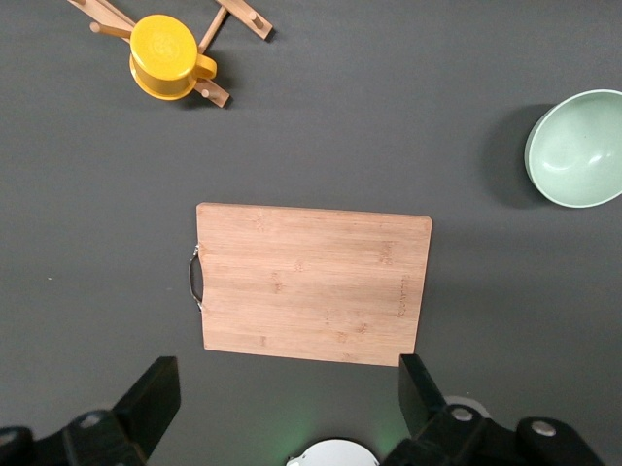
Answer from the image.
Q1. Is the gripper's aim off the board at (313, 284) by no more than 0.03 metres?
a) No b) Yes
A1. a

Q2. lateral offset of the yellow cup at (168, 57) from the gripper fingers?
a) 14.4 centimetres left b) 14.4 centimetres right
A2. a

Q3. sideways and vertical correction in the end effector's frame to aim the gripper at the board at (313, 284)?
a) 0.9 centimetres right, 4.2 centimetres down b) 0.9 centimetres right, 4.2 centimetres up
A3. a

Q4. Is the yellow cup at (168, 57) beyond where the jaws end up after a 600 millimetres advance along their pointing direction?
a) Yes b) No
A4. b

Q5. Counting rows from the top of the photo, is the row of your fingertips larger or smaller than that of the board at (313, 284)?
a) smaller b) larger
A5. b

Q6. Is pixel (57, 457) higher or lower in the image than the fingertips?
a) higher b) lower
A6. b

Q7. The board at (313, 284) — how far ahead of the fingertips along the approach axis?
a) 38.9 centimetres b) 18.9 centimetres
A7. a

